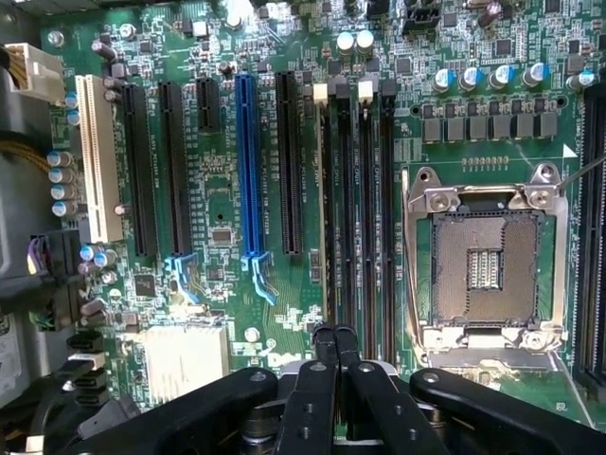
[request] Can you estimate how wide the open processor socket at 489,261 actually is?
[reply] around 7.7 cm
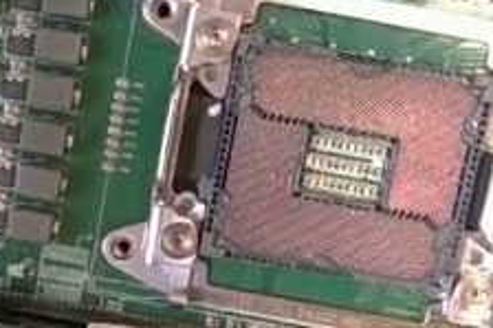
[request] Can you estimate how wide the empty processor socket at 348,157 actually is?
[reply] around 5.8 cm
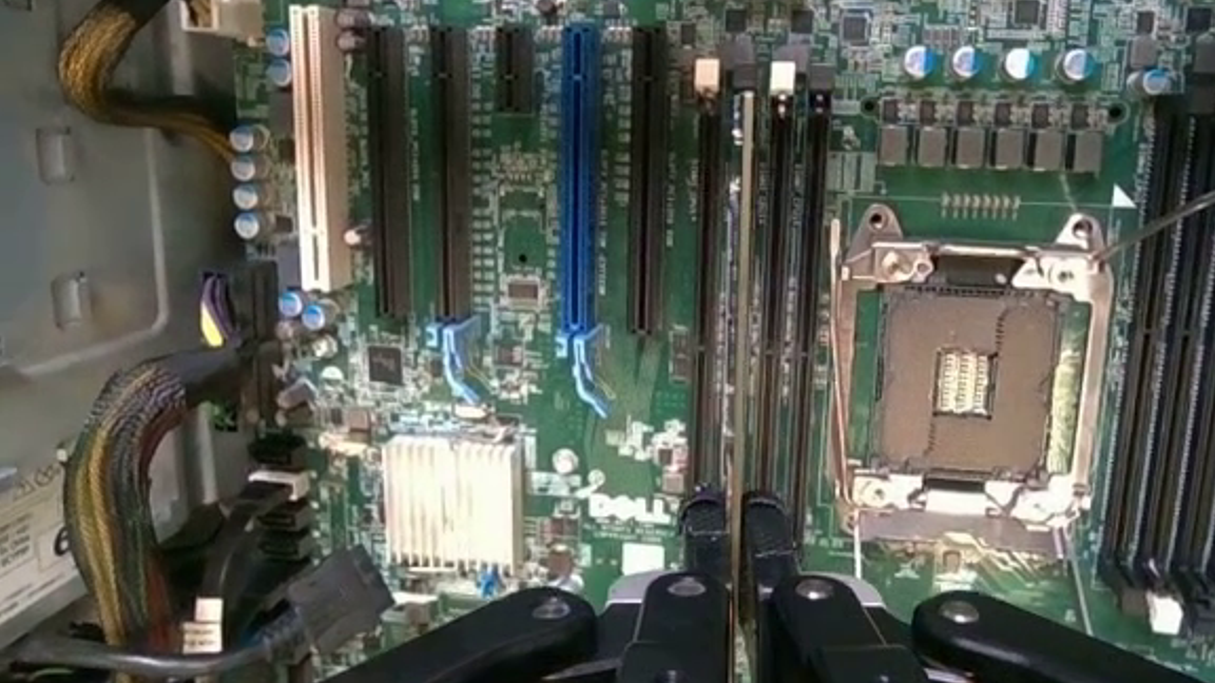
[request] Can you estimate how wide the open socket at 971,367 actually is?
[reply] around 7.6 cm
